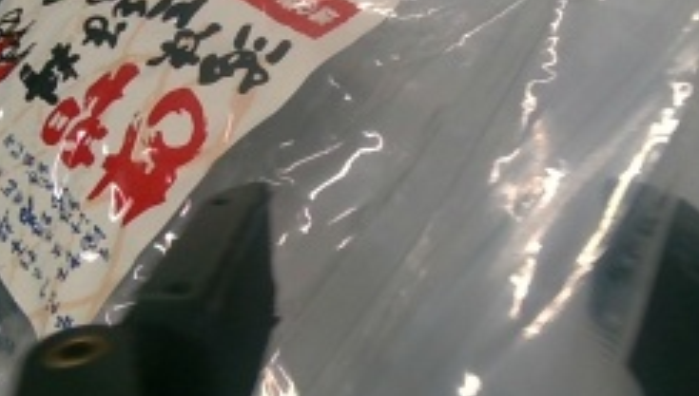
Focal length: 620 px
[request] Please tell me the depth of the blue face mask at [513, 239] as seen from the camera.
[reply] Not in view.
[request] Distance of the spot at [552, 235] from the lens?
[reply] 3.4 inches.
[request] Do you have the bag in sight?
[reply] Yes.
